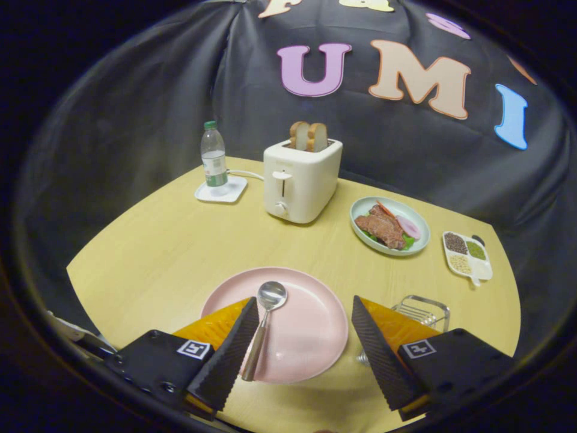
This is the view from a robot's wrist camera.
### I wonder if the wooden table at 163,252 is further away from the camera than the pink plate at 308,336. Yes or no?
Yes.

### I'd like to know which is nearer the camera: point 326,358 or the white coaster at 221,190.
Point 326,358.

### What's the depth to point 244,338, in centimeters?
9.6 cm.

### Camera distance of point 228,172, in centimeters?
66.0 cm.

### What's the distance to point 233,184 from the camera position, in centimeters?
58.4 cm.

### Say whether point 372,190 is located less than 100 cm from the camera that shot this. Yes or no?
Yes.

